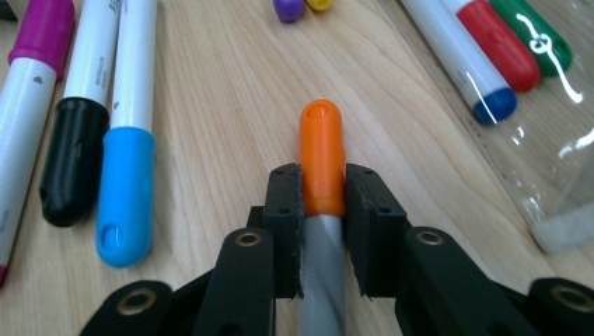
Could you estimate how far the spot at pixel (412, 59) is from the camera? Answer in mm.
143
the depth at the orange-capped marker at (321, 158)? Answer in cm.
9.5
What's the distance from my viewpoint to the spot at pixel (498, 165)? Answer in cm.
12.0
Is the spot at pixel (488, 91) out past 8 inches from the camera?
nope
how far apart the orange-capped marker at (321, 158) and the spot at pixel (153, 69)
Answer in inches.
3.5
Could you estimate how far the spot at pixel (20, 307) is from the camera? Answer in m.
0.098
